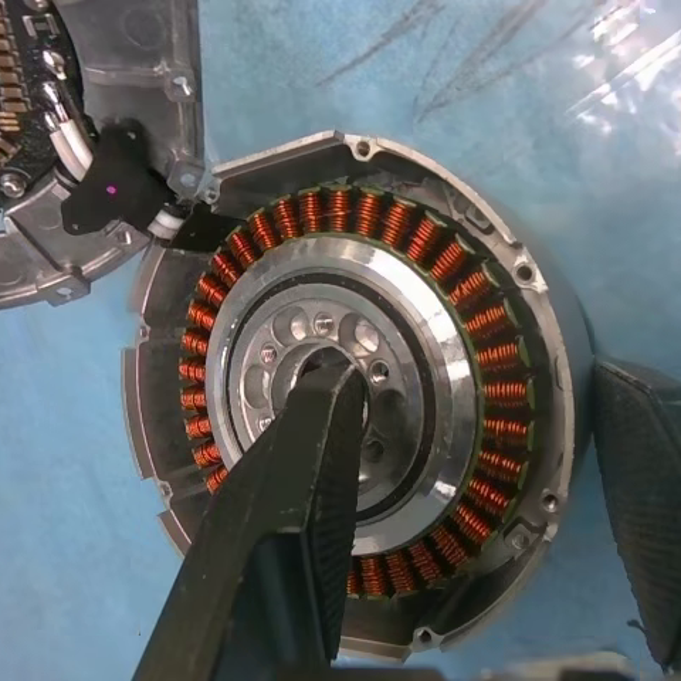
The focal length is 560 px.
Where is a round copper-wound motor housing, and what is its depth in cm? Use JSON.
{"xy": [363, 256], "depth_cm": 10.0}
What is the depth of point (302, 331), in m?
0.106
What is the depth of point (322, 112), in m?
0.118
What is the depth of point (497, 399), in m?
0.094
